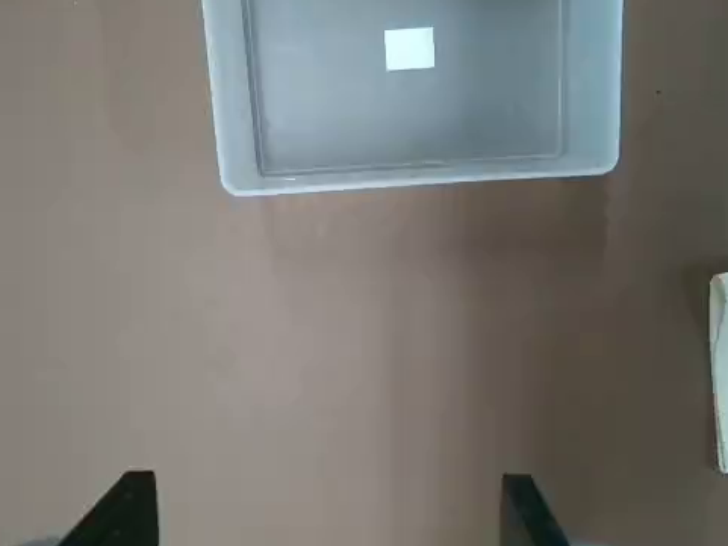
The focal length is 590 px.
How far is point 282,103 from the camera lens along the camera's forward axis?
0.565 metres

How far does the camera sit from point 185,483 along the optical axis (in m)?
0.629

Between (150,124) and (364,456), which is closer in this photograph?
(150,124)

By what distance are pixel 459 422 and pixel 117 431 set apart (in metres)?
0.365

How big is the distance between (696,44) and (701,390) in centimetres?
34.3

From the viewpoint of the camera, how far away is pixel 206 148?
0.572 metres

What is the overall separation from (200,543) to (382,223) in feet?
1.340

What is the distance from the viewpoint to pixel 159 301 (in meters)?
0.597

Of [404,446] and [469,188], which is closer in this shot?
[469,188]

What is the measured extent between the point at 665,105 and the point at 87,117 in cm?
55.3

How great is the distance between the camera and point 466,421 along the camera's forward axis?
61.2 cm

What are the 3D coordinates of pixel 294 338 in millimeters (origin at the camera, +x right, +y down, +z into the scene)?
(-71, 67, 601)

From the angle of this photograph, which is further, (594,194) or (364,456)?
(364,456)

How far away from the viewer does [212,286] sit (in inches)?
23.38

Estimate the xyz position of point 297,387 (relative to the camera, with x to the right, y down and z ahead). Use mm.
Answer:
(-69, 120, 609)

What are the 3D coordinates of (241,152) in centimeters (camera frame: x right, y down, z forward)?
(-10.9, -10.7, 52.5)

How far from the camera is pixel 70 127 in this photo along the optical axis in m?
0.570

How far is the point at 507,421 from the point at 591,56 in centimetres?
36.0

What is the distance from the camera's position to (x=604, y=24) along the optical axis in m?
0.472

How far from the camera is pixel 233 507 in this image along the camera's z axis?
63.3cm

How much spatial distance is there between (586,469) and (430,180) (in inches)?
14.61
